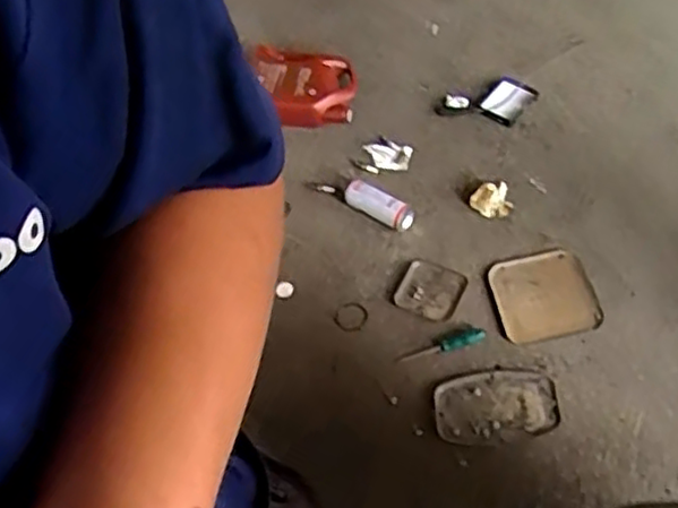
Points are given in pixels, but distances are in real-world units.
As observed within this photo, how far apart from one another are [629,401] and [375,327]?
556 millimetres

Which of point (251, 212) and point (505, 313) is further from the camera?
point (505, 313)

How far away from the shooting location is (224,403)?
0.310m

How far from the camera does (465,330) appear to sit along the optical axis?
5.192 feet

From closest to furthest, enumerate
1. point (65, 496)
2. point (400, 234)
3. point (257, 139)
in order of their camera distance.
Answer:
point (65, 496) → point (257, 139) → point (400, 234)

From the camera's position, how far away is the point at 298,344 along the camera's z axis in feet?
5.558

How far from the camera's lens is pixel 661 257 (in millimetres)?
1597

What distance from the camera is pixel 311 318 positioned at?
1.709 meters

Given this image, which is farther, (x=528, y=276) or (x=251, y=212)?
(x=528, y=276)

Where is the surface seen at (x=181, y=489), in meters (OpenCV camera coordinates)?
(-0.056, 0.085, 0.282)

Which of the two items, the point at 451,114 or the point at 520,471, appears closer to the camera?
the point at 520,471

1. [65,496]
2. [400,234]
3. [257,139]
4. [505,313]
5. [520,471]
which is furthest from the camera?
[400,234]

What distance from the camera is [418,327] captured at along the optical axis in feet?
5.332

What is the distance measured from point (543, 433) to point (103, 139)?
1.336 metres

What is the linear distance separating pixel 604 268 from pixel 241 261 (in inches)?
56.74

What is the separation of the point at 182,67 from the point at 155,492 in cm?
15.5

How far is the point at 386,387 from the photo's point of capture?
158.0 cm

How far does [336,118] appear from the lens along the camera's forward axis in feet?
6.410

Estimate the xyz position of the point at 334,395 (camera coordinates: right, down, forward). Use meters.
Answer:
(-0.008, 0.300, 1.617)

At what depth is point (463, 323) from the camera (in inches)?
62.64

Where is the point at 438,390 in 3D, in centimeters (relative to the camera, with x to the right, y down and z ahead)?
(20.2, 27.7, 152.1)

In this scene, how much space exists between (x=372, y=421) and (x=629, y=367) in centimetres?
53.9
